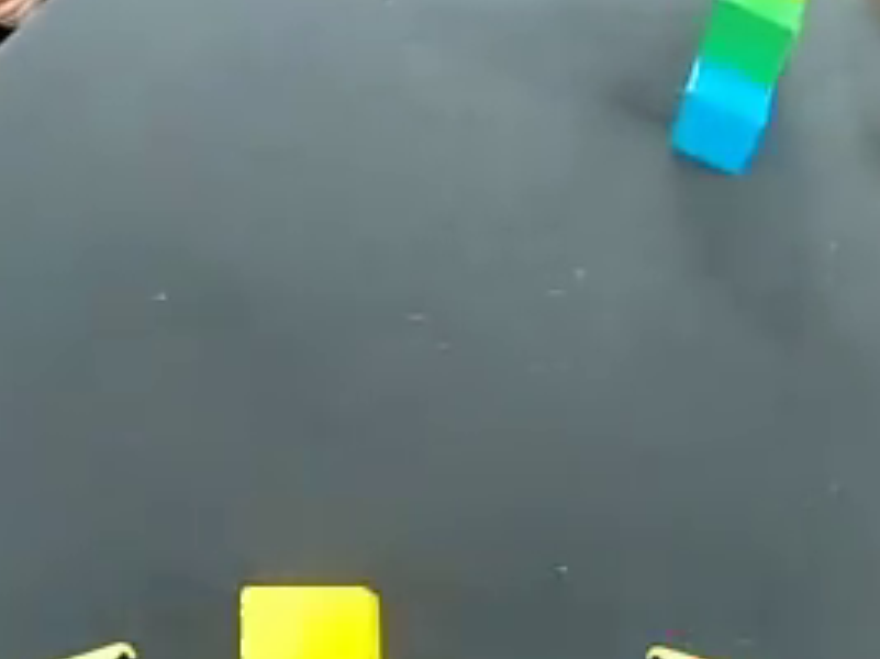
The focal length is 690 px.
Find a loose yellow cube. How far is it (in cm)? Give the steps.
Position in the image: (314, 650)
Endpoints: (238, 652), (380, 652)
Size in the image = 380 - 238 = 142 px
Physical size ≈ 3.3 cm
Depth = focal length × physical size / size in the image = 690 × 3.3 / 142 = 16.0 cm
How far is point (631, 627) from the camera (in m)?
0.177
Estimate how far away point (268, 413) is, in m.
0.207
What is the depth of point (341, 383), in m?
0.208
